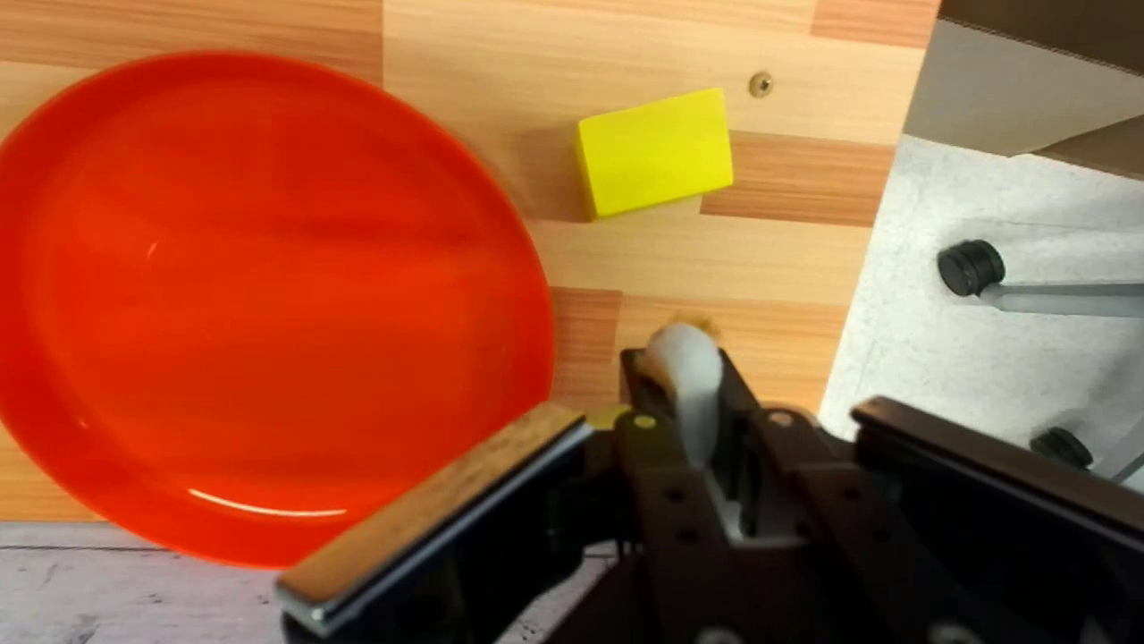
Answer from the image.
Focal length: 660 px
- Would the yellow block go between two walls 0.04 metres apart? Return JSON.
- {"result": true}
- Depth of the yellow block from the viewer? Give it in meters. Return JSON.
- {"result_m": 0.180}
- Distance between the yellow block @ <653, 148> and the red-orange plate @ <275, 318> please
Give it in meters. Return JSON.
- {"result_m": 0.140}
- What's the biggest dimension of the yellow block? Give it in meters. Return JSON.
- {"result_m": 0.041}
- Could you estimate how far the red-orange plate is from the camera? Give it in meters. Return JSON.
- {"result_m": 0.225}
